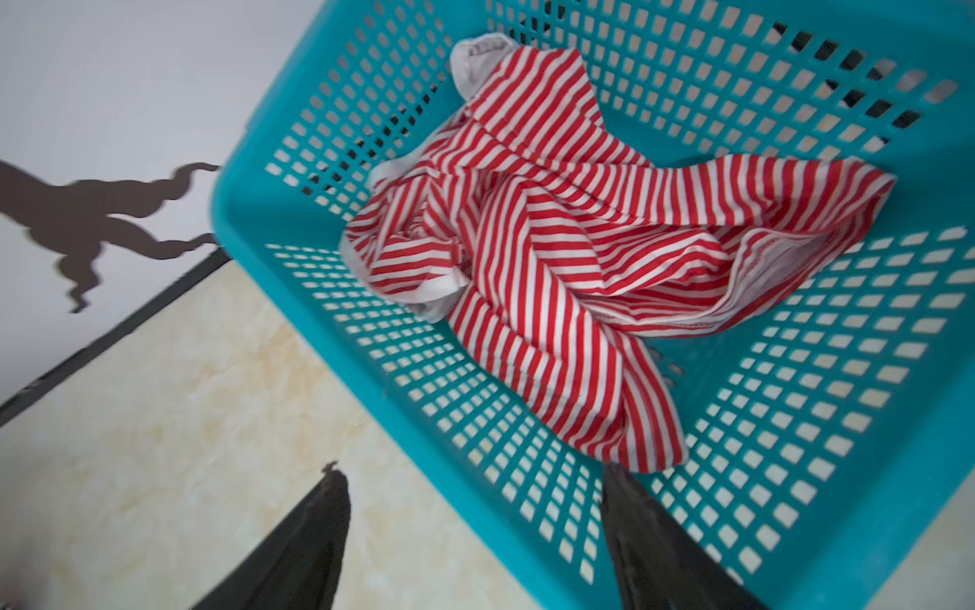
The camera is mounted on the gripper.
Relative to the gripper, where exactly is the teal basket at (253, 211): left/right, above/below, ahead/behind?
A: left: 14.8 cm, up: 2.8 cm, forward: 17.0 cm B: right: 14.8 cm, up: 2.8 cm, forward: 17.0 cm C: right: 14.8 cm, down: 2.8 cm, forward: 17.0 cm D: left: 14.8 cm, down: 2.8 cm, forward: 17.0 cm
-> A
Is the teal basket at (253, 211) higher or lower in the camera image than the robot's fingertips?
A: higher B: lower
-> A
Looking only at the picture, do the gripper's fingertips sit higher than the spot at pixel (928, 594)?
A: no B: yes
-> B
